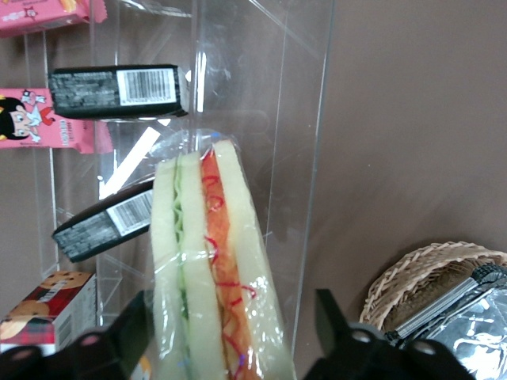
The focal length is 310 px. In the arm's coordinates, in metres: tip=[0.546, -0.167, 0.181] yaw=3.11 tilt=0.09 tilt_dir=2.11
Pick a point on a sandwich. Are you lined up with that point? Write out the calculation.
Sandwich: pixel (210, 269)
Going straight down, the gripper lands at: (237, 295)
Gap right in the image ≈ -0.011 m
Gap up in the image ≈ 0.022 m
Image right, in the arm's axes = (cos(yaw), sin(yaw)) = (cos(3.11), sin(3.11)) = (-1.000, 0.032)
Image up, in the arm's axes = (-sin(yaw), cos(yaw)) = (-0.032, -1.000)
Move = gap right × image right + gap up × image up = -0.011 × (-1.000, 0.032) + 0.022 × (-0.032, -1.000) = (0.010, -0.022) m
Target = tip + move = (0.546, -0.167) + (0.010, -0.022) = (0.556, -0.189) m
Distance to move = √(0.010² + (-0.022)²) = 0.024 m
Lined up (within 0.02 m)? 0.024 ≥ 0.02, so no
